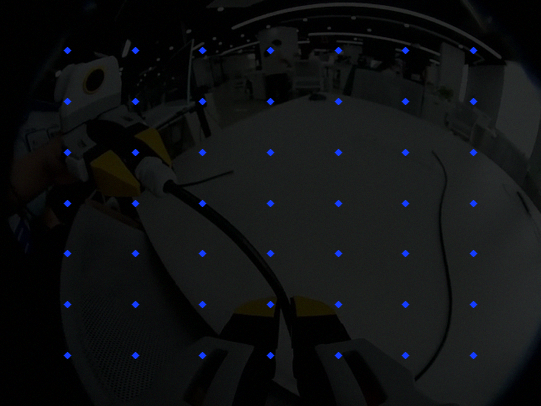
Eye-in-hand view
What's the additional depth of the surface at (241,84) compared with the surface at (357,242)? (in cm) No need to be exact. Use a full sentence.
Subtracting the depth of the surface at (357,242) from that of the surface at (241,84) gives 335 cm.

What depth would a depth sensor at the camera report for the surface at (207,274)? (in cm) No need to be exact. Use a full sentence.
Judging by eye, the surface at (207,274) is 24 cm from the camera.

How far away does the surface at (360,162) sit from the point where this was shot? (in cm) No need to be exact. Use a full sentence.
The surface at (360,162) lies at roughly 39 cm from the camera.

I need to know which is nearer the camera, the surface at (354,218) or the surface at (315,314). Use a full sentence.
Of the surface at (354,218) and the surface at (315,314), the camera is closer to the surface at (315,314).

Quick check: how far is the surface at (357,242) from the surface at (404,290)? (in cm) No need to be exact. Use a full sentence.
The Euclidean distance from the surface at (357,242) to the surface at (404,290) measures 11 cm.

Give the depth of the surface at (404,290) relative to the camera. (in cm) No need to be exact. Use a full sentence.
The surface at (404,290) appears at a camera distance of 19 cm.

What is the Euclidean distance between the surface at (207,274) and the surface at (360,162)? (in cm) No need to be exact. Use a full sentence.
From the surface at (207,274) to the surface at (360,162) it is 40 cm.

